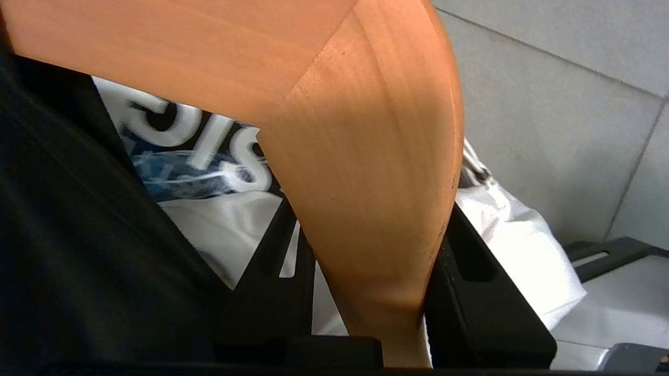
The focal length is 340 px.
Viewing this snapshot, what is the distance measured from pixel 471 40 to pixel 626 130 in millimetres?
314

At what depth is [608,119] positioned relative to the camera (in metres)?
0.587

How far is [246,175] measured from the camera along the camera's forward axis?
254mm

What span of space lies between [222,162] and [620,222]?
2.262 feet

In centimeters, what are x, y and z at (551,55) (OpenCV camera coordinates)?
(37.0, -23.1, 57.7)

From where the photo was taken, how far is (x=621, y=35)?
0.571 metres

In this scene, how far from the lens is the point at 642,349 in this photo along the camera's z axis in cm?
31.8

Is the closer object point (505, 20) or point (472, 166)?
point (472, 166)

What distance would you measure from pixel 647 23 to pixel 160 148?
769 millimetres

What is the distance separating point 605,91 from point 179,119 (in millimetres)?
684

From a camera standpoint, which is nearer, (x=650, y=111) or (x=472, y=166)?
(x=472, y=166)

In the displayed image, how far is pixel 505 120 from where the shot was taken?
1.915 ft

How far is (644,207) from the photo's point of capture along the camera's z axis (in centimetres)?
59.5

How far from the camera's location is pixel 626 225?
0.599m

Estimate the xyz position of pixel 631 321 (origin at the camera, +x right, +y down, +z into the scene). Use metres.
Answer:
(0.281, 0.124, 0.319)

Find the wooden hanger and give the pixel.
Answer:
(335, 136)

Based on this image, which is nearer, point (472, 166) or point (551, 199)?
point (472, 166)

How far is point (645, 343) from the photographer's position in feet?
1.044
